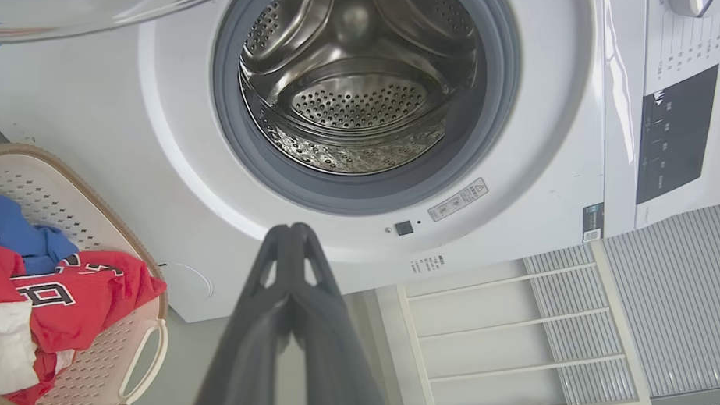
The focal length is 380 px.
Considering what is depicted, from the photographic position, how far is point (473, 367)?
6.513 ft

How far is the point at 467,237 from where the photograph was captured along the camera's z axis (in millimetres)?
558

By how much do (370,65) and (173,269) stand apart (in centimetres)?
55.6

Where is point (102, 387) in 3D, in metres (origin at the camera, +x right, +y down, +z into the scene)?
(-0.308, 0.224, 0.415)

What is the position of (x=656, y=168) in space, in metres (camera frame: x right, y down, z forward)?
(0.359, -0.041, 0.508)

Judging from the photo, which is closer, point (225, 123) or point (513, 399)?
point (225, 123)

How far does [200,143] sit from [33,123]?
21.8 centimetres

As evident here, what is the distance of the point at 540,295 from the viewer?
1949mm

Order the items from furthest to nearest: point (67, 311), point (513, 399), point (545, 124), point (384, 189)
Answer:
1. point (513, 399)
2. point (384, 189)
3. point (545, 124)
4. point (67, 311)

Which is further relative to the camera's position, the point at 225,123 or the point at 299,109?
the point at 299,109

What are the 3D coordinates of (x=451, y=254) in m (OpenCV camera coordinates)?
(0.129, 0.076, 0.577)

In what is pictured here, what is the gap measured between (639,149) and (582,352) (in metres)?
1.73

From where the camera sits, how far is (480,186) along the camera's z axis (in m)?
0.53

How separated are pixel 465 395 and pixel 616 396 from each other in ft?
2.13

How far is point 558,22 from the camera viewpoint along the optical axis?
402mm

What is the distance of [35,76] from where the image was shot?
40.1cm

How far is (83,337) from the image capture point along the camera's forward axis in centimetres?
39.6

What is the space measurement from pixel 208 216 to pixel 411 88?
0.51m

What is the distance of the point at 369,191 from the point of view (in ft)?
1.82

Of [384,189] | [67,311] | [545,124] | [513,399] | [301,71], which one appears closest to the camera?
[67,311]

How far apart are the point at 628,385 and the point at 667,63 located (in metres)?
1.89

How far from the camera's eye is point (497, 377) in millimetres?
1951

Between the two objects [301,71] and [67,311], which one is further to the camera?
[301,71]
